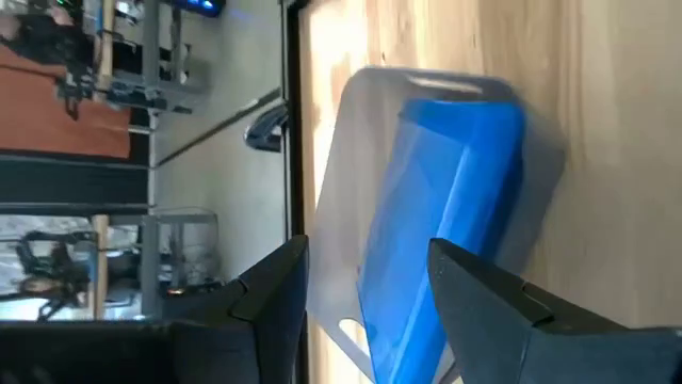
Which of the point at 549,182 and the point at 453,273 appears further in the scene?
the point at 549,182

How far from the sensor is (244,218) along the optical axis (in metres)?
2.614

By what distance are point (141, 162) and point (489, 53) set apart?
426.6 cm

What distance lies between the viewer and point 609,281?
0.191 meters

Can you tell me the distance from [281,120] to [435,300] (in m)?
0.386

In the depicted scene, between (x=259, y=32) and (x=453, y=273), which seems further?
(x=259, y=32)

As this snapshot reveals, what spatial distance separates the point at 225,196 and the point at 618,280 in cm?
294.9

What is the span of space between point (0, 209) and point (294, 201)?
398.2cm

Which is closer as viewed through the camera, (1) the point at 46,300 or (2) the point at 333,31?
(2) the point at 333,31

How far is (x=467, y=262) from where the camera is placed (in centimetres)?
8.6

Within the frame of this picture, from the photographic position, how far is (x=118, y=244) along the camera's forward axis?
2918 mm

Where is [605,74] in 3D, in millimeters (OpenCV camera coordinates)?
(151, -70, 197)

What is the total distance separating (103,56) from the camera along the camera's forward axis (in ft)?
9.268

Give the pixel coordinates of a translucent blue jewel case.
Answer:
(448,203)

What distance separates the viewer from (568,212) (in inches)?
8.21

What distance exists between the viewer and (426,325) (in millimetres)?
180

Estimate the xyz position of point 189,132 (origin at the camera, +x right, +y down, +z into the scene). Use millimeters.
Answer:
(-1661, -669, 3696)

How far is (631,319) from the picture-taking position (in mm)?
183
